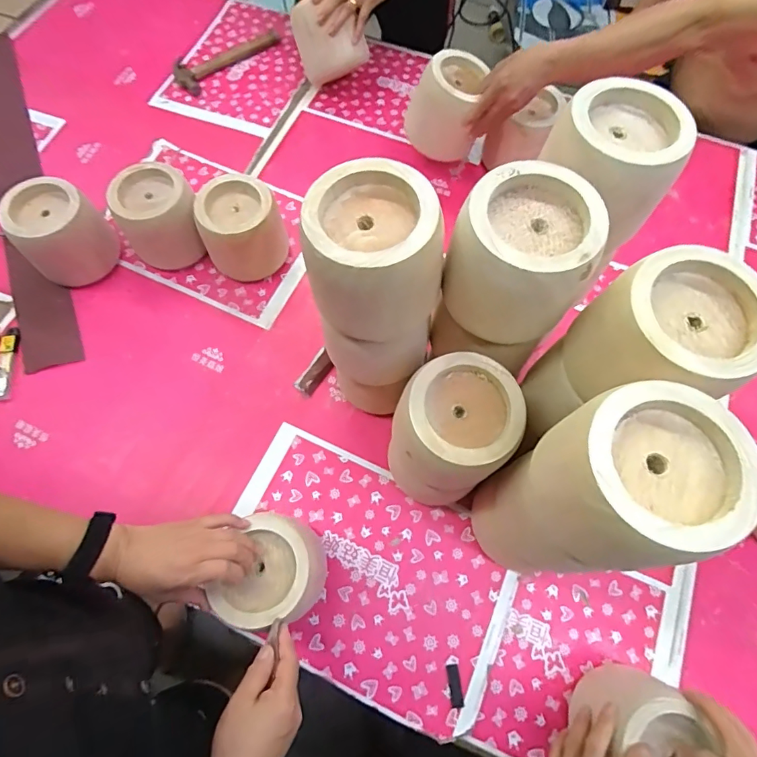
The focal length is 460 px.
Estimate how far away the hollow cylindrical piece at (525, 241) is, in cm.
44.5
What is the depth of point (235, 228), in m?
0.721
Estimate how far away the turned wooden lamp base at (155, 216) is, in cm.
79.1
